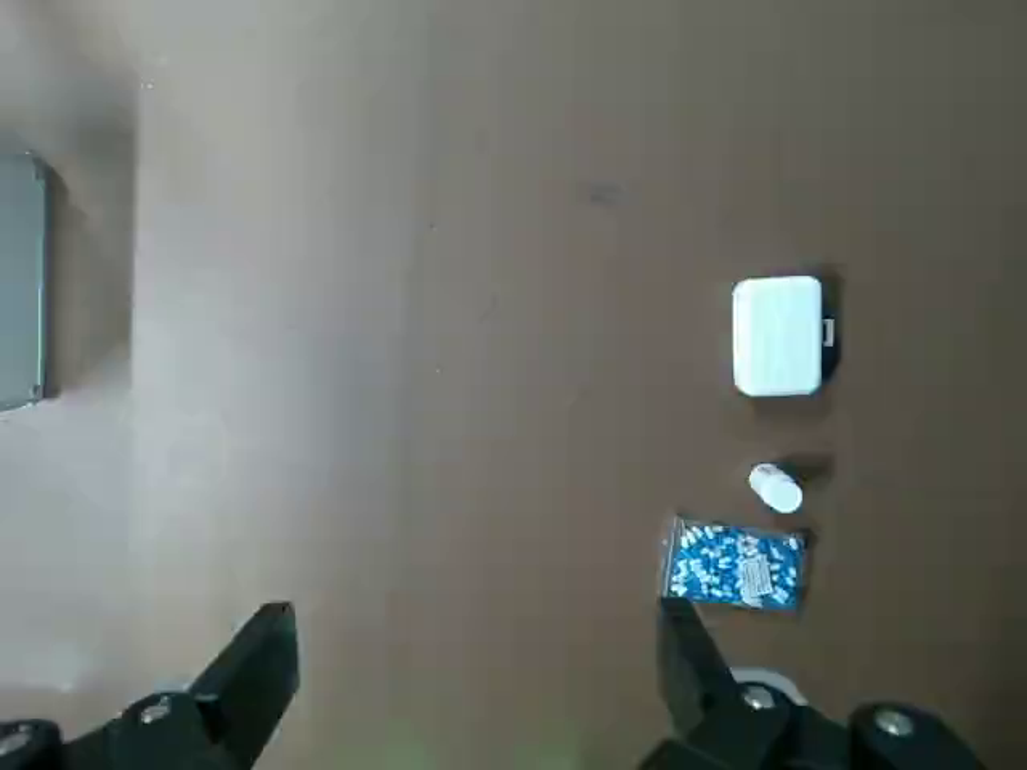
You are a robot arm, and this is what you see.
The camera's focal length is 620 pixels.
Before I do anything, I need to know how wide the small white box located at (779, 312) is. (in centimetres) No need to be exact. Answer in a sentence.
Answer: The real-world width of the small white box located at (779, 312) is close to 8 centimetres.
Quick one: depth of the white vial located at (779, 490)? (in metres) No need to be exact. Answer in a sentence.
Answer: Looking through the camera, the white vial located at (779, 490) is about 0.57 metres away.
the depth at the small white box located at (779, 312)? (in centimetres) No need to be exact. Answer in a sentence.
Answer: Relative to the camera, the small white box located at (779, 312) sits at a depth of 56 centimetres.
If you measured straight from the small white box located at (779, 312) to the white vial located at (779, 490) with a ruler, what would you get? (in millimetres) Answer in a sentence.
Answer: The distance separating the small white box located at (779, 312) and the white vial located at (779, 490) is roughly 163 millimetres.
